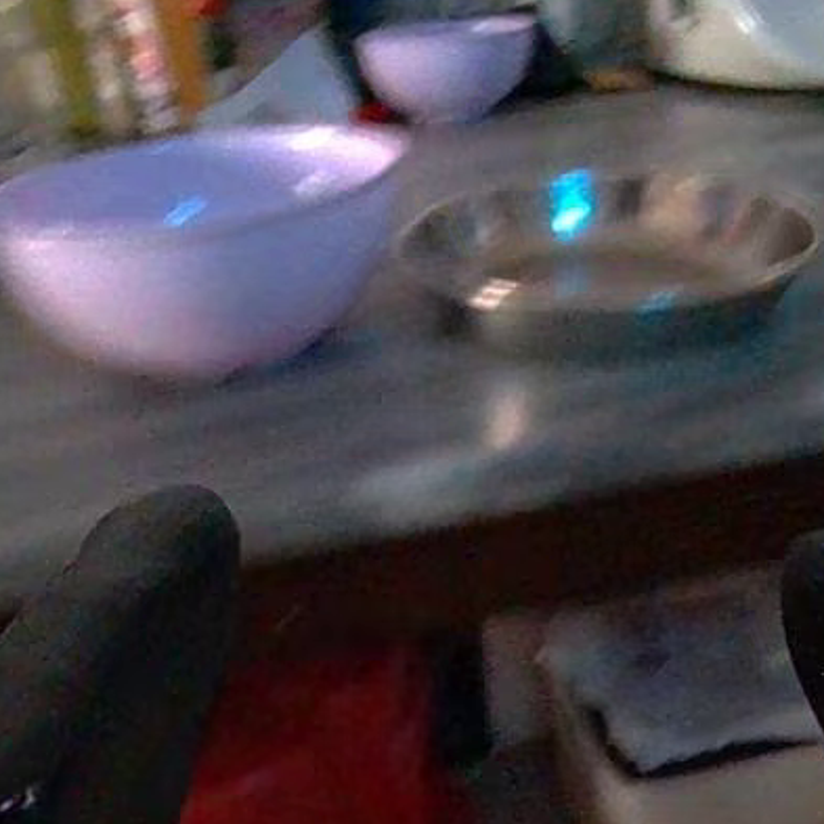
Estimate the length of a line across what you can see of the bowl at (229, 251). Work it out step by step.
True size ≈ 12.8 cm
Opposite edges: (6, 291), (390, 223)
Apparent size = √((390 - 6)² + (291 - 223)²) = 390 px
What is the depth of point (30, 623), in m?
0.071
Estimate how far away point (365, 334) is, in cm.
31.7
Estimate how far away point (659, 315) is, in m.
0.284
